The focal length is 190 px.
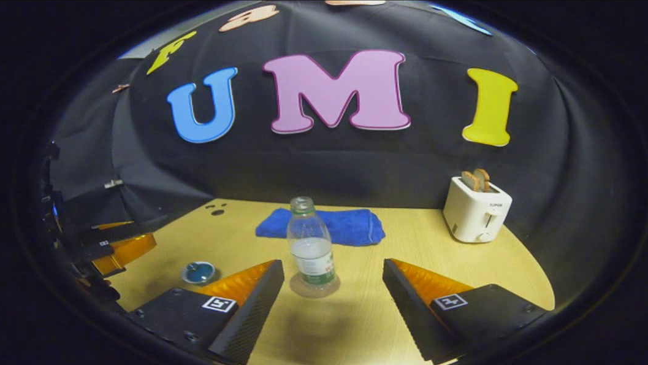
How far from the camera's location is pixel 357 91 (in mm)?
367

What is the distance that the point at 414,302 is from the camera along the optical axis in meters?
0.069

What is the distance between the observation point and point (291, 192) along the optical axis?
598 millimetres

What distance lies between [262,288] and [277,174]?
1.636 feet

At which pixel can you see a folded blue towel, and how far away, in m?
[357, 227], 0.454 m

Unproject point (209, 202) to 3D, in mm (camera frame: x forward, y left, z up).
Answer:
(665, 485, -77)

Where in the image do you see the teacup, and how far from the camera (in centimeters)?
(198, 273), 27.0 centimeters

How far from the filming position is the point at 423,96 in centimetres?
33.7

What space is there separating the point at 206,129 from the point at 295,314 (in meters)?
0.608

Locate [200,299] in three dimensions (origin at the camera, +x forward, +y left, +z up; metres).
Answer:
(0.059, 0.067, -0.065)

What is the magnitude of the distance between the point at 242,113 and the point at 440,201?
2.187 ft

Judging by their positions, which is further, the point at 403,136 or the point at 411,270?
the point at 403,136

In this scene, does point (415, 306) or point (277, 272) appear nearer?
point (415, 306)

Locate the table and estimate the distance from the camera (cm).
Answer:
(474, 264), 27.1 cm

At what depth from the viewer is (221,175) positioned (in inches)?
23.77

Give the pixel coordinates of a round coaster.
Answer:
(312, 291)

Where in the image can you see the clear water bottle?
(311, 249)

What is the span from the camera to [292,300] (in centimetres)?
25.5

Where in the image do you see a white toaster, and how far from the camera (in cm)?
(477, 213), 30.2 cm

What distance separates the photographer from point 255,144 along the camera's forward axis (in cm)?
51.4

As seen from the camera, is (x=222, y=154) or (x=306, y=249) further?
(x=222, y=154)

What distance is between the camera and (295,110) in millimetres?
432

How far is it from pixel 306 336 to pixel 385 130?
0.501 m
